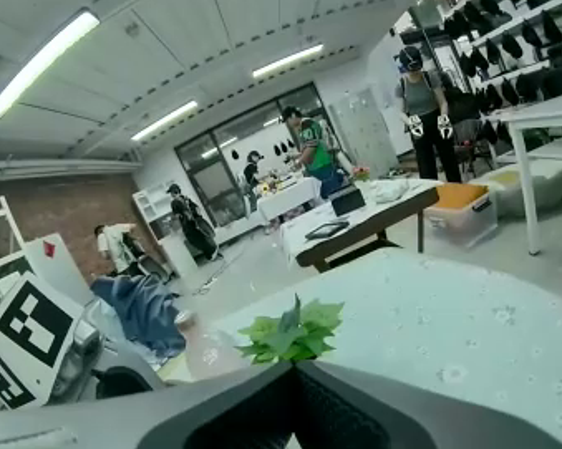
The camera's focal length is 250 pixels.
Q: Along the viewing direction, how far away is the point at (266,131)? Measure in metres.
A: 4.45 metres
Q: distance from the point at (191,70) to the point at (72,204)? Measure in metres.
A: 2.73 metres
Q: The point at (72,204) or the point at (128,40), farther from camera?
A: the point at (72,204)
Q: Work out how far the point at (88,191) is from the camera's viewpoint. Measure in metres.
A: 3.82 metres
